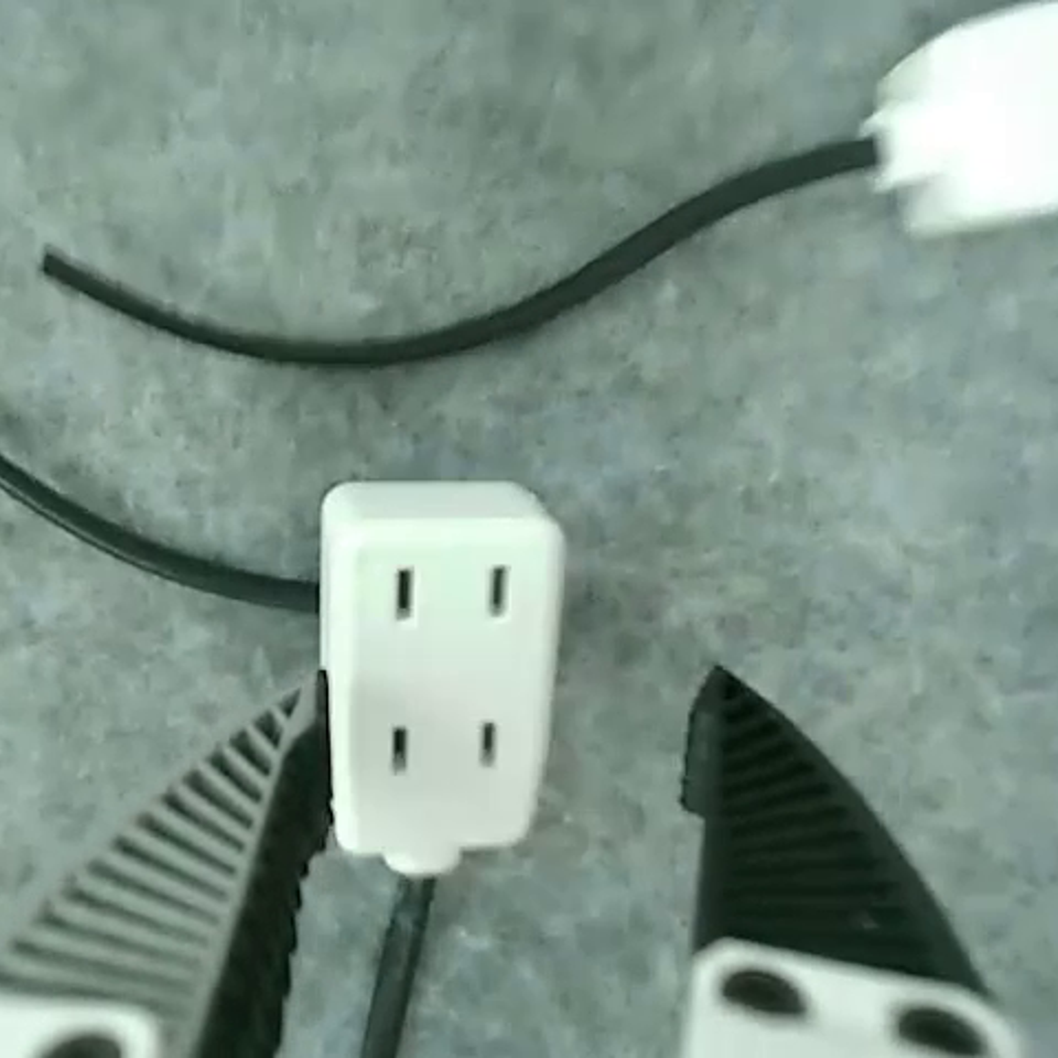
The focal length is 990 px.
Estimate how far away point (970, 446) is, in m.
0.168
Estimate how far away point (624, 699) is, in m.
0.159
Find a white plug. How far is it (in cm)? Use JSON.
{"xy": [444, 571], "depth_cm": 12.4}
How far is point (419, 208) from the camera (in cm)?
15.1
